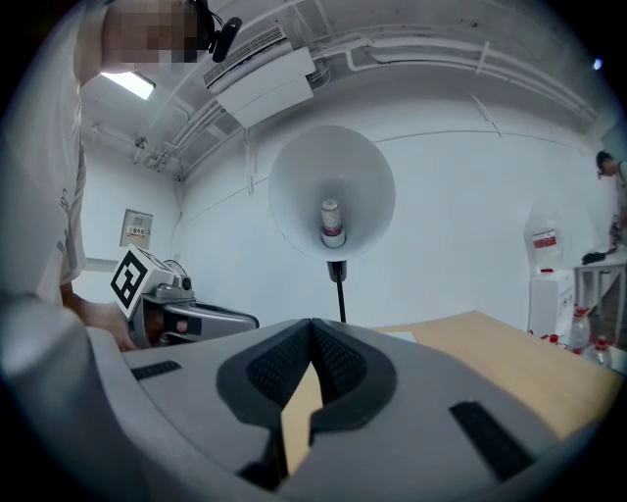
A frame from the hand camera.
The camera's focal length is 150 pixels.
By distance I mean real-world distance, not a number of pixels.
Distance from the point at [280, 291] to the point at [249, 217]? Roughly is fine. 80 centimetres
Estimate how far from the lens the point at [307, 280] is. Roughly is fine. 111 centimetres
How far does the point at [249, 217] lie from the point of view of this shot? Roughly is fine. 140 centimetres
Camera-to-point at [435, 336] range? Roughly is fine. 56 centimetres
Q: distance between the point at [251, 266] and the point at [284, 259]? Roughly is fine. 37 centimetres
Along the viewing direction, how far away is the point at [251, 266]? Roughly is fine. 132 centimetres
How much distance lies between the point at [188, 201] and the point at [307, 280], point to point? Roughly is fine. 246 centimetres
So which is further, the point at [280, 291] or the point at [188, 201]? the point at [188, 201]
